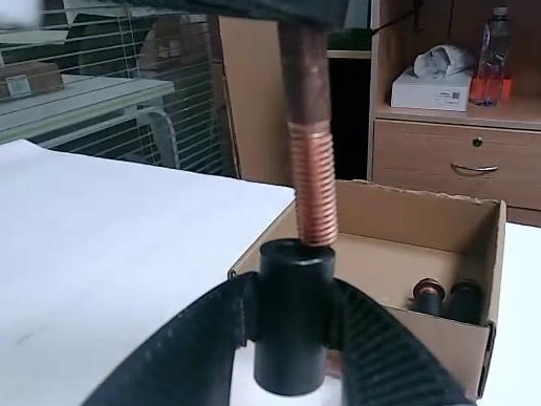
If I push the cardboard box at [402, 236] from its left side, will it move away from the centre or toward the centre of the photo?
away from the centre

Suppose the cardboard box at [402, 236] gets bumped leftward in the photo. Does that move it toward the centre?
yes

